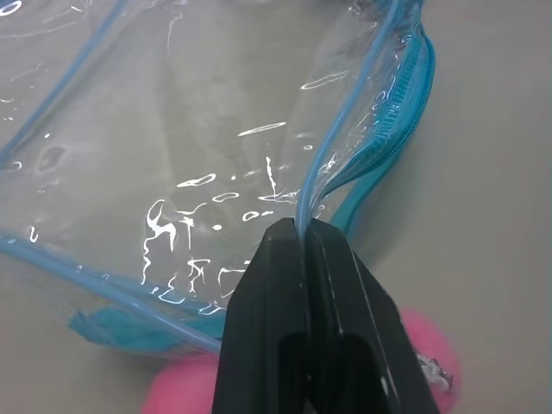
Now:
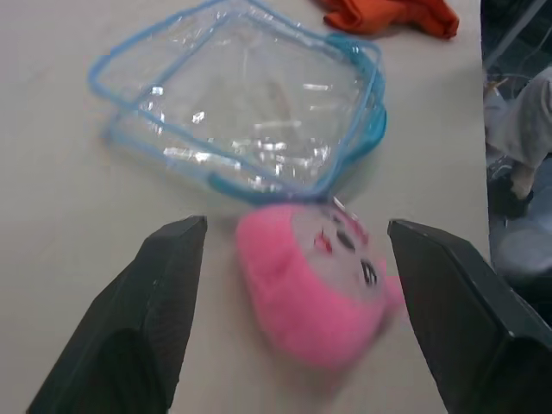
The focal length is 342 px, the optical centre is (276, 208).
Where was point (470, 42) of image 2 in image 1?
out of view
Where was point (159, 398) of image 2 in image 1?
on the gripper
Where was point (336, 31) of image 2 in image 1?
out of view
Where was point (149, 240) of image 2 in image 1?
on the gripper
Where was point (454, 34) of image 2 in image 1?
out of view
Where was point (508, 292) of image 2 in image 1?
on the gripper
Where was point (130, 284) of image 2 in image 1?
on the gripper
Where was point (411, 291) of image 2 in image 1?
on the gripper
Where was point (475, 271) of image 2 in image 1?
on the gripper
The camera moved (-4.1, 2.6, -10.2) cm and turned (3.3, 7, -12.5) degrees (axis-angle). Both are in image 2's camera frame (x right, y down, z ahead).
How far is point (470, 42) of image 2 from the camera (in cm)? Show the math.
Same point in image 1: out of view, so can't triangulate
Depth ≈ 44.4 cm
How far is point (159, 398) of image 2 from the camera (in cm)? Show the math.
Same point in image 1: it moves with the camera, so can't triangulate
Depth ≈ 6.6 cm
